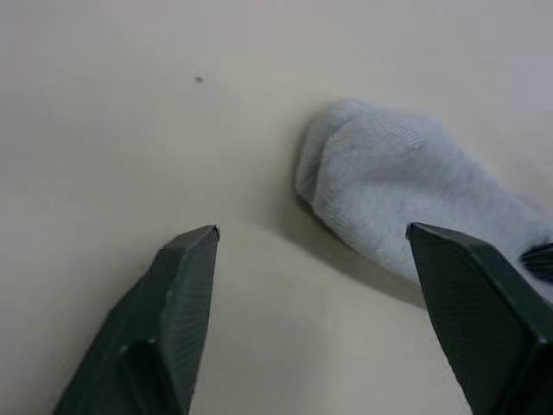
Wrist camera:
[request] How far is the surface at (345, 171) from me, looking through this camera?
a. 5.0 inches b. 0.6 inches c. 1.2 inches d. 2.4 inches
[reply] a
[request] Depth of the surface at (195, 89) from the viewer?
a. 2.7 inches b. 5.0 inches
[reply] b
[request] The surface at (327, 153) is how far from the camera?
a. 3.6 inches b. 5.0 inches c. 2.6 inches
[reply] b
